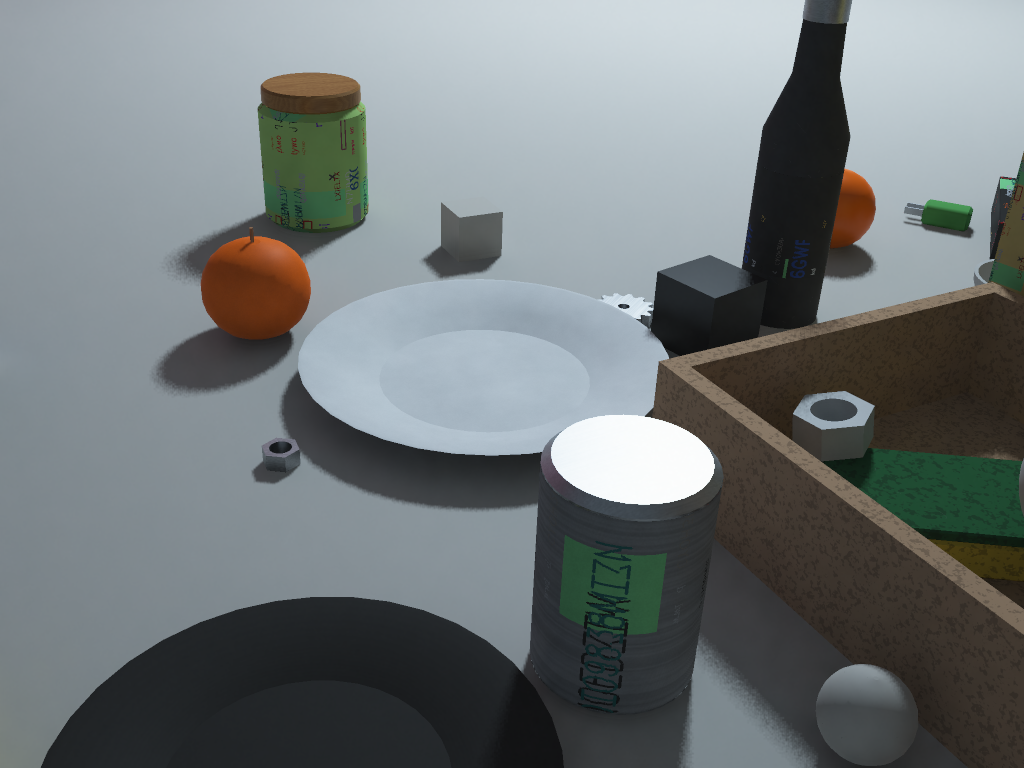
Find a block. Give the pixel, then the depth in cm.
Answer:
(706, 305), 72.4 cm

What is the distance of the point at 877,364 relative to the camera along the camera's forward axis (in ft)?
2.17

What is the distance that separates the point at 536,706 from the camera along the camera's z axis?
0.45 metres

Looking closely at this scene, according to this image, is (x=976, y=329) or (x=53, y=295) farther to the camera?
(x=53, y=295)

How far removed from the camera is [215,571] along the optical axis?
1.771 feet

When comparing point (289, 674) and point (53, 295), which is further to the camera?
point (53, 295)

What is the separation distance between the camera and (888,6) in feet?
6.53

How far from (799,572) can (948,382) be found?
254 millimetres

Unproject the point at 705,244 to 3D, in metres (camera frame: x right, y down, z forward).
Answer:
(0.167, -0.120, 0.941)

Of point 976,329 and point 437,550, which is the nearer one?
point 437,550

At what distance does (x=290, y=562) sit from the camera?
0.55 m

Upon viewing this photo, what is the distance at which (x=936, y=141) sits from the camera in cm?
124.0

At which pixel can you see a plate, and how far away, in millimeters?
[479, 364], 729 millimeters

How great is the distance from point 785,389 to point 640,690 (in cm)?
24.0

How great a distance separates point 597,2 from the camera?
192.3 centimetres

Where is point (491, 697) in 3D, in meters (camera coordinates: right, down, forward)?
(-0.009, 0.131, 0.457)

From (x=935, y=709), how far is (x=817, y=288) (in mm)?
399

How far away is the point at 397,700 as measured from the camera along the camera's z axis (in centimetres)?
46.4

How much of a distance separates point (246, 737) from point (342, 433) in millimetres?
240
